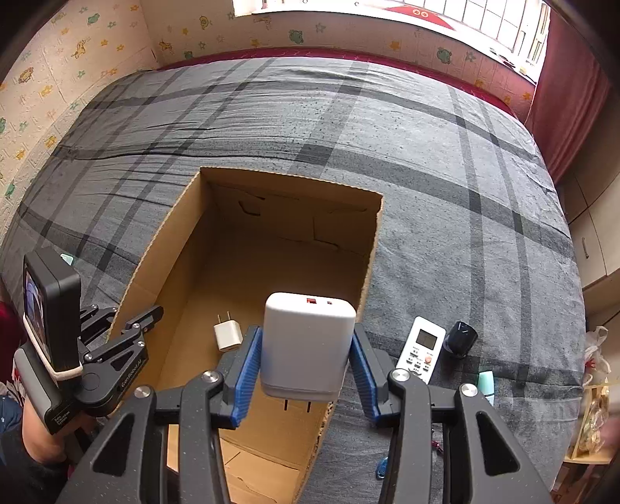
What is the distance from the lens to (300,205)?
0.849ft

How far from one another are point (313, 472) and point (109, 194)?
2.130 feet

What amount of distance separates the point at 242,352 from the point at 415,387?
2.61 inches

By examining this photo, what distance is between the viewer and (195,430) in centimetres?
4.9

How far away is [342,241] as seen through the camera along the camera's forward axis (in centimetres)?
29.6

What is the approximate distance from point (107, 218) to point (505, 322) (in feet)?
2.440

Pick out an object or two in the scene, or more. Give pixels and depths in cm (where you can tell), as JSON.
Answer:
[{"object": "blue key tag", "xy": [382, 465]}, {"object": "open cardboard box", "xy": [182, 217], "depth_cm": 23.9}, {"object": "large white charger block", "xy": [308, 345], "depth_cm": 9.8}, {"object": "teal tube", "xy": [486, 384], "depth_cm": 21.5}, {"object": "dark round cap", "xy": [459, 338], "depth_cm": 23.2}, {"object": "white remote", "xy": [421, 351], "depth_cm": 24.6}]

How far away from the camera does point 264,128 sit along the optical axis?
0.437m

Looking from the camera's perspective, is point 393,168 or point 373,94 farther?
point 373,94

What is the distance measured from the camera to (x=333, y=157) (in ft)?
1.264

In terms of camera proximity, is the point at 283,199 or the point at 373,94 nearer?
the point at 283,199

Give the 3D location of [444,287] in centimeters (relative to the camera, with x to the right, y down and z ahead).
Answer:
(18.9, 2.5, 28.6)

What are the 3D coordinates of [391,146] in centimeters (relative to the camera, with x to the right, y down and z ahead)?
(16.5, -23.7, 39.8)

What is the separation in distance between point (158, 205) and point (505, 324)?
61.3 cm

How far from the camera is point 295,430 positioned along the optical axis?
8.87 inches

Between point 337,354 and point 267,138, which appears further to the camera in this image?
point 267,138

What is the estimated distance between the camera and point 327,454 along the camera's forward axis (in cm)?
20.9

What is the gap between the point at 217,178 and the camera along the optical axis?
25.6 cm
